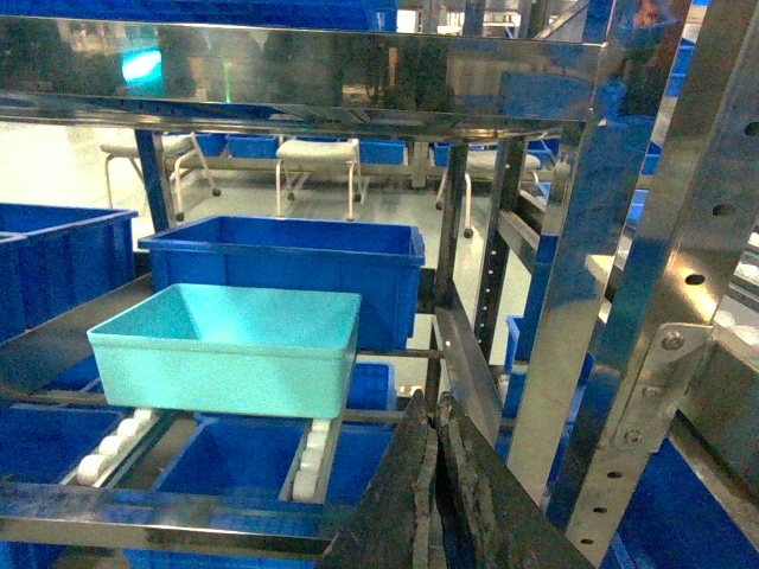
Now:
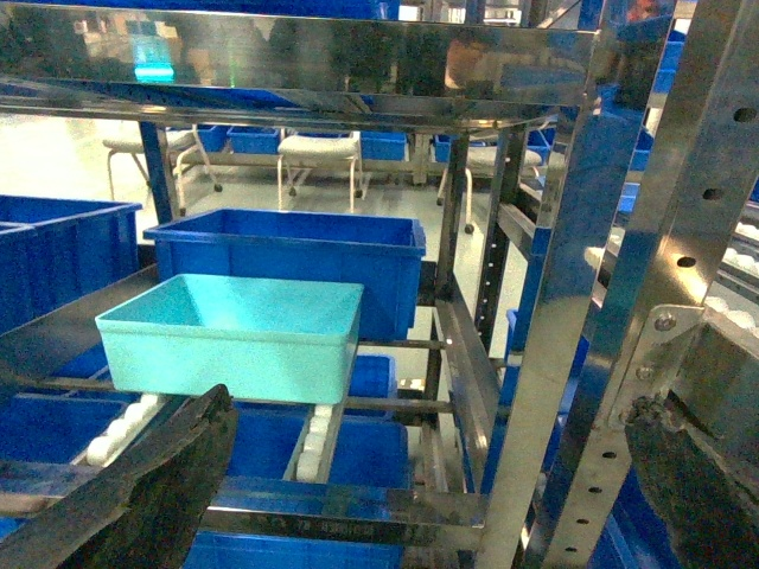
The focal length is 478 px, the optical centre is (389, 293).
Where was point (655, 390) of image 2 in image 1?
[662, 410]
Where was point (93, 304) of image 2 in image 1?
[86, 314]
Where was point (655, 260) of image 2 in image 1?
[663, 276]
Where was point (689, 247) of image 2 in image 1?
[698, 264]
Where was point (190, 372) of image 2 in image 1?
[184, 387]
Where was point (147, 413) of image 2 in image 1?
[140, 428]
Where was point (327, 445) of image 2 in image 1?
[325, 460]
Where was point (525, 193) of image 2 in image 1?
[526, 200]
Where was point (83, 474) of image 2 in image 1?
[72, 495]
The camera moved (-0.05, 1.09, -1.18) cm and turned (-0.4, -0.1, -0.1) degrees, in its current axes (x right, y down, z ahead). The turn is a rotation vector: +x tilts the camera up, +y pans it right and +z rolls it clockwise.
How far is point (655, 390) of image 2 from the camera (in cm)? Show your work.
Same point in image 1: (662, 410)
Lens distortion: small
With the camera's turn undone = (662, 410) rotated by (0.4, 0.1, 0.1) degrees = (662, 407)
Shift in y = 407 − 390 = 17 px
Pixels from centre = 407 − 293 = 114 px
Depth = (focal length × move down − pixels from centre × move ahead) / shift = (478 × 1.09 − 114 × (-1.18)) / 17 = (521.02 − (-134.52)) / 17 = 655.54 / 17 = 38.6 cm
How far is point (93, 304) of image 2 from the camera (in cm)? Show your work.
Same point in image 1: (86, 314)
Lens distortion: small
With the camera's turn undone = (86, 314) rotated by (0.4, 0.1, 0.1) degrees = (87, 310)
Shift in x = 87 − 93 = -6 px, too small to triangulate
Estimated depth ≈ 83.5 cm
